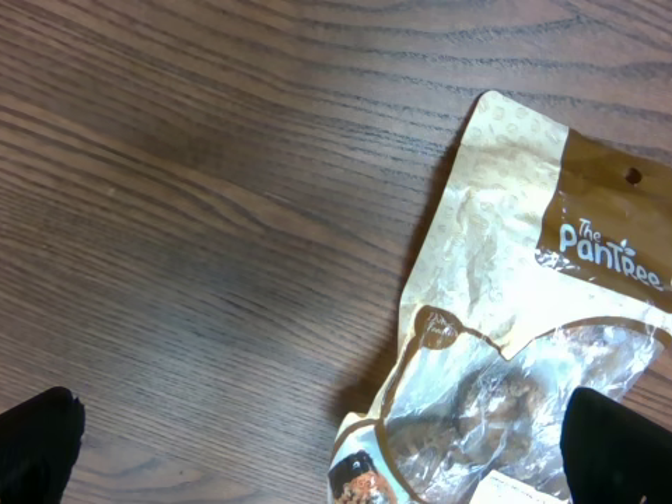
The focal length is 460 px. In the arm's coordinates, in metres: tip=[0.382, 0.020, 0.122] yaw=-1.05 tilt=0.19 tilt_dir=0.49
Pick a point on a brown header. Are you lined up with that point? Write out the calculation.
Brown header: at (618, 219)
Spot straight below the gripper: (311, 254)
Error right in the picture ≈ 0.133 m
Error up in the picture ≈ 0.021 m
Picture right, in the arm's axes = (cos(yaw), sin(yaw)) = (cos(-1.05), sin(-1.05)) = (0.498, -0.867)
Picture up, in the arm's axes = (-sin(yaw), cos(yaw)) = (0.867, 0.498)
Move = error right · picture right + error up · picture up = 0.133 · (0.498, -0.867) + 0.021 · (0.867, 0.498) = (0.084, -0.105) m
Target = tip + move = (0.382, 0.020) + (0.084, -0.105) = (0.466, -0.085) m
Distance to move = √(0.084² + (-0.105)²) = 0.134 m
Lined up (within 0.02 m)? 0.134 ≥ 0.02, so no
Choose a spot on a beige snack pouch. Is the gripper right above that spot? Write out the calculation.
Beige snack pouch: at (587, 254)
Spot straight below the gripper: (311, 254)
Error right in the picture ≈ 0.118 m
Error up in the picture ≈ 0.008 m
Picture right, in the arm's axes = (cos(yaw), sin(yaw)) = (cos(-1.05), sin(-1.05)) = (0.498, -0.867)
Picture up, in the arm's axes = (-sin(yaw), cos(yaw)) = (0.867, 0.498)
Move = error right · picture right + error up · picture up = 0.118 · (0.498, -0.867) + 0.008 · (0.867, 0.498) = (0.066, -0.098) m
Target = tip + move = (0.382, 0.020) + (0.066, -0.098) = (0.448, -0.078) m
Distance to move = √(0.066² + (-0.098)²) = 0.118 m
Lined up (within 0.02 m)? 0.118 ≥ 0.02, so no
